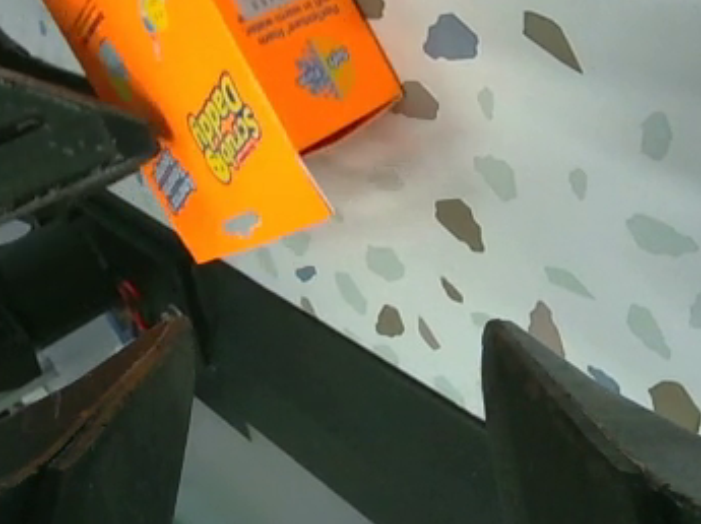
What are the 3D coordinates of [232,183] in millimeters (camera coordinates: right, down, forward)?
(-35, -23, 238)

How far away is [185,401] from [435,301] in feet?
0.447

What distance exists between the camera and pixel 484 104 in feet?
0.678

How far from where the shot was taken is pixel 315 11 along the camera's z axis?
214 mm

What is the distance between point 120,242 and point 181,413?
0.313 m

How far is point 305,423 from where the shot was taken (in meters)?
0.387

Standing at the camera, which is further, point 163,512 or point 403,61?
point 403,61

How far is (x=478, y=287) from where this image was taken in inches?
9.70

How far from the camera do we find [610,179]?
0.189m

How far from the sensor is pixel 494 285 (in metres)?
0.240

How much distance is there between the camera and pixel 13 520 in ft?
0.229

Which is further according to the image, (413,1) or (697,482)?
(413,1)

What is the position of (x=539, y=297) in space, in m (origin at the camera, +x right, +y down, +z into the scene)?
(0.054, 0.010, 0.228)

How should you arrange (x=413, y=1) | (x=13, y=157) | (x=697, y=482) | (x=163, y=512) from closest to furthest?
(x=697, y=482) → (x=163, y=512) → (x=413, y=1) → (x=13, y=157)

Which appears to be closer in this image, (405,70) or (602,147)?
(602,147)

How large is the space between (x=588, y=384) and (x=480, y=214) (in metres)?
0.123

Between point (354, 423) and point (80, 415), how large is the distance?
0.260 metres

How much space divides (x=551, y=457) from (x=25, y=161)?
0.195 m

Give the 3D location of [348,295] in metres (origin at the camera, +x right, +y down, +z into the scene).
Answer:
(-0.001, 0.013, 0.307)

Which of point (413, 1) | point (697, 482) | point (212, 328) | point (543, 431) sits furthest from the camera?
point (212, 328)

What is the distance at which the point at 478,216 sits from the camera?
23.0 cm

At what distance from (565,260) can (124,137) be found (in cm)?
13.5

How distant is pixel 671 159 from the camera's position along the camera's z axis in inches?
6.86
